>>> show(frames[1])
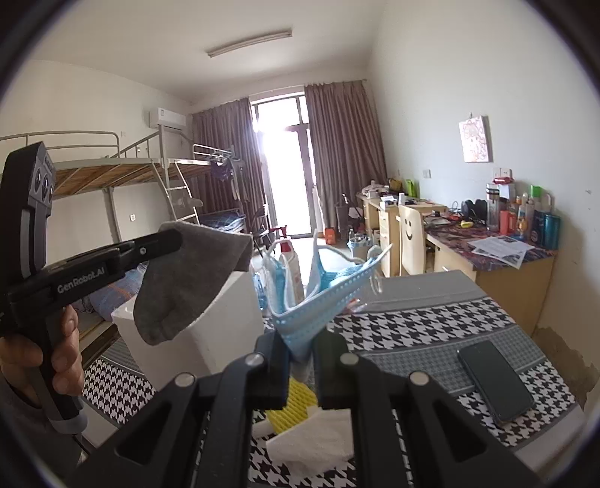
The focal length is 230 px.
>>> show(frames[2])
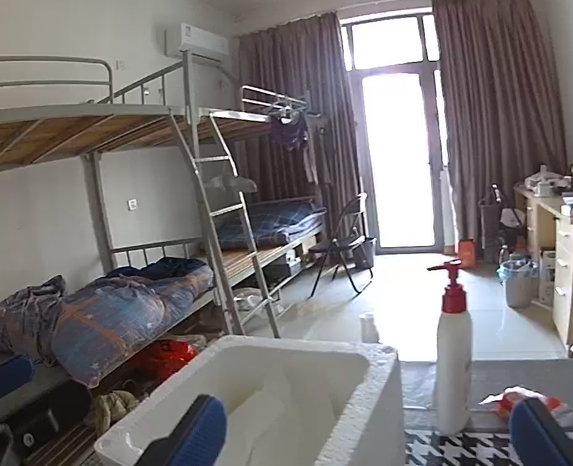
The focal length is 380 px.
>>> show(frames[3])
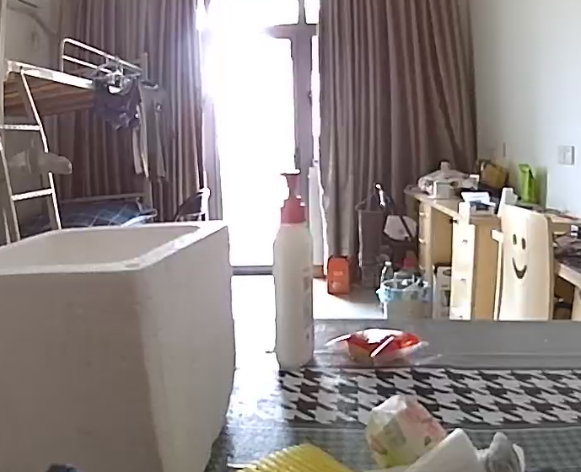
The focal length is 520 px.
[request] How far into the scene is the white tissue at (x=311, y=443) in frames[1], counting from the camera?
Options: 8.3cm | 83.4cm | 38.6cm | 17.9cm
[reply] 17.9cm
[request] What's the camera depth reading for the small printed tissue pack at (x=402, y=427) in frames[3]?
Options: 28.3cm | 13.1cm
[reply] 28.3cm
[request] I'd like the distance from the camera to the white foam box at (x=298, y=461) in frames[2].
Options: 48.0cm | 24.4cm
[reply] 24.4cm
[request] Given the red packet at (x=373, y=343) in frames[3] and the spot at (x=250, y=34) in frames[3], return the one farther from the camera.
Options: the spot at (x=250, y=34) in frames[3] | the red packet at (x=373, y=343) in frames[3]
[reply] the spot at (x=250, y=34) in frames[3]
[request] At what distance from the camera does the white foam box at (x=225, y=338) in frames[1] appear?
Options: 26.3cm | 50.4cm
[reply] 26.3cm
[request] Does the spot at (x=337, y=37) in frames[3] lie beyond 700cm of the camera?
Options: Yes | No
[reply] No
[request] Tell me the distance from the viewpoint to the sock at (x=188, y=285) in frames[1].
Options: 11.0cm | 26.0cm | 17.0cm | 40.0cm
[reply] 17.0cm
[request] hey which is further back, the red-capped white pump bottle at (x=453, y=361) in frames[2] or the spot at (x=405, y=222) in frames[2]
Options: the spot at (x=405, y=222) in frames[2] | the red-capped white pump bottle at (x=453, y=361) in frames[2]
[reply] the spot at (x=405, y=222) in frames[2]
